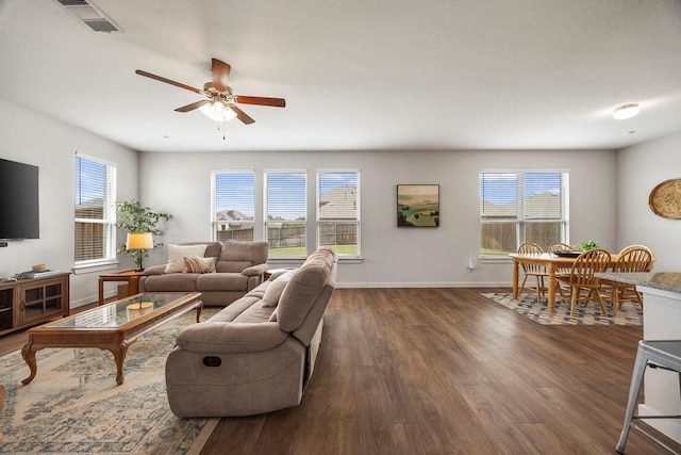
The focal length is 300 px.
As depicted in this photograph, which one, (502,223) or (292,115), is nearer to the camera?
(292,115)

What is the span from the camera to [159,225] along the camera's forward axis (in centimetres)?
602

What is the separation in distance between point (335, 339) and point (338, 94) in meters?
2.70

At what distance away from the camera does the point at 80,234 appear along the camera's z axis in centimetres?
473

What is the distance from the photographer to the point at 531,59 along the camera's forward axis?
2742 mm

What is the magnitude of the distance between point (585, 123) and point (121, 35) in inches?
223

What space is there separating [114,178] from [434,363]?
5954 mm

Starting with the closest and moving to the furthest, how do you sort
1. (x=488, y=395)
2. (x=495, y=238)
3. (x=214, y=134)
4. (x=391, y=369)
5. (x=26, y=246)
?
(x=488, y=395) < (x=391, y=369) < (x=26, y=246) < (x=214, y=134) < (x=495, y=238)

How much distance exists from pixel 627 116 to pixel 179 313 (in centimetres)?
574

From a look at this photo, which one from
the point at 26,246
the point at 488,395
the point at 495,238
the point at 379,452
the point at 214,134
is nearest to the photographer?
the point at 379,452

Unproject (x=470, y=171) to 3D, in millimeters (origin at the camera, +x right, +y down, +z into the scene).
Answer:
(2571, -1112, 6004)

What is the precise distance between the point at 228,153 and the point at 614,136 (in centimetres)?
689

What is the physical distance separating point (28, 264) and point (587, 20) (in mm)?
6321

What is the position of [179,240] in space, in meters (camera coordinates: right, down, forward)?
(-3.20, 0.25, 6.04)

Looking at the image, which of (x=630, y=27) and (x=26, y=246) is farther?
(x=26, y=246)

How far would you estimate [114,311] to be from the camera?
9.12ft

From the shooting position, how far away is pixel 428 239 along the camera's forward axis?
19.7ft

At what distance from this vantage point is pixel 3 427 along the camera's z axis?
5.72ft

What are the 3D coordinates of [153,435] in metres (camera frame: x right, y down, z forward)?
(-1.03, 1.15, 1.69)

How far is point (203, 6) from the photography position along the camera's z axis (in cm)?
210

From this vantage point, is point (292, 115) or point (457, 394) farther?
point (292, 115)

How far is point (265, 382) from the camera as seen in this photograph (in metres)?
1.81

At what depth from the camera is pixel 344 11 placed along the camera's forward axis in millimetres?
2146
